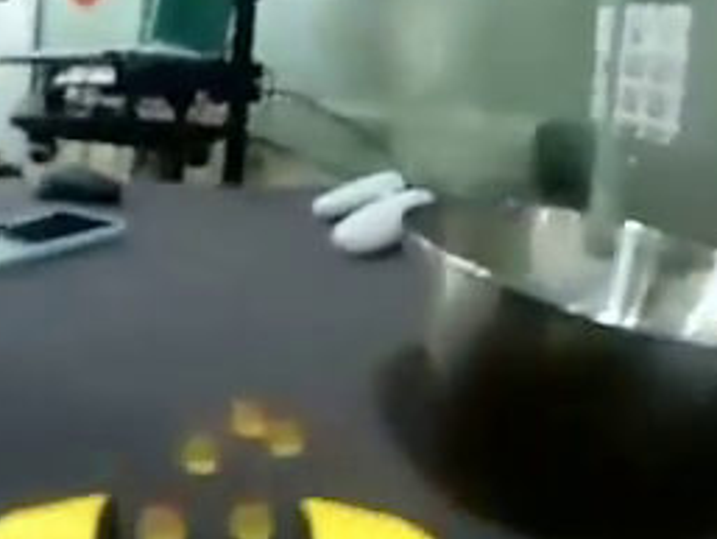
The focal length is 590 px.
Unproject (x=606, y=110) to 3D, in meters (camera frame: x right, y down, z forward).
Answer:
(0.301, -0.176, 0.631)

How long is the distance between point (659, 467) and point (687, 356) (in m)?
0.05

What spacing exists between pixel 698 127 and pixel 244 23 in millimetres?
674

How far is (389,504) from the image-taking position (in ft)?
0.67

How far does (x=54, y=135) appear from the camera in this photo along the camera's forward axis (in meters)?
1.59

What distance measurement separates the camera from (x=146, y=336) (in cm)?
29.7

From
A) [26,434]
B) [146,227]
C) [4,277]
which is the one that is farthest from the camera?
[146,227]

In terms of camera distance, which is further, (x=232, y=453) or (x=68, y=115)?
(x=68, y=115)

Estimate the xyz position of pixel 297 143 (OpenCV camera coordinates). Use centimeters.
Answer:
(-14.6, -30.8, 141.3)

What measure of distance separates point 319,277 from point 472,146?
0.50 meters

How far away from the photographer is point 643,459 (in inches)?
6.74

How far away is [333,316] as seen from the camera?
1.227 ft

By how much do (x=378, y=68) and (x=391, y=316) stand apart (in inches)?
31.52

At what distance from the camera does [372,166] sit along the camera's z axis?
3.673 ft

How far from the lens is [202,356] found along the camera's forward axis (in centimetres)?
28.9

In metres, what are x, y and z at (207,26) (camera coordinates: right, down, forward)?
(-0.223, -0.382, 0.842)

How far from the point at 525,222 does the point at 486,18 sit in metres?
0.60

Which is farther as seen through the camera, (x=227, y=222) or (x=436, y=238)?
(x=227, y=222)

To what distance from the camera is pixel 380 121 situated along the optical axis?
108.7cm

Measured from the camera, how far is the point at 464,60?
2.810ft

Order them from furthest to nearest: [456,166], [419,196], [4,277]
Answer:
[456,166], [419,196], [4,277]

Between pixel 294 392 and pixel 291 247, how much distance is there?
0.828 feet

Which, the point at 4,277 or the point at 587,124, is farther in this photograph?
the point at 587,124
